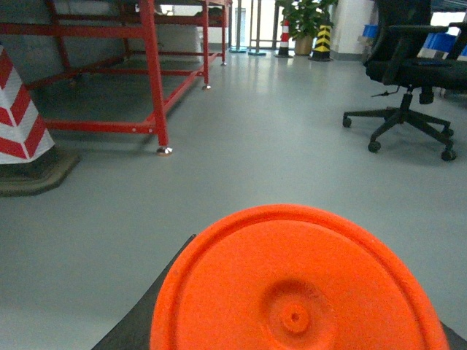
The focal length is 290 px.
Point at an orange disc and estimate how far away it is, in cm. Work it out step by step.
Position in the image: (295, 284)
Edges: (166, 277), (414, 277)
Span in pixels = 414 − 166 = 248 px
True span ≈ 6.1 cm
Depth = focal length × true span / span in pixels = 290 × 6.1 / 248 = 7.1 cm
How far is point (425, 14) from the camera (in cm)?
164.6
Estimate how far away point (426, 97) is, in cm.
157.0
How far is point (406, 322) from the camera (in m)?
0.07
